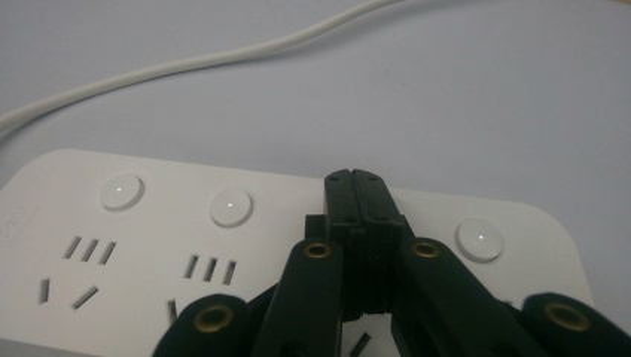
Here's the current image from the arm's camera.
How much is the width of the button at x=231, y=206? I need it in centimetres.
1.5 cm
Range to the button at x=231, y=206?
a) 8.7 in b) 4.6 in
b
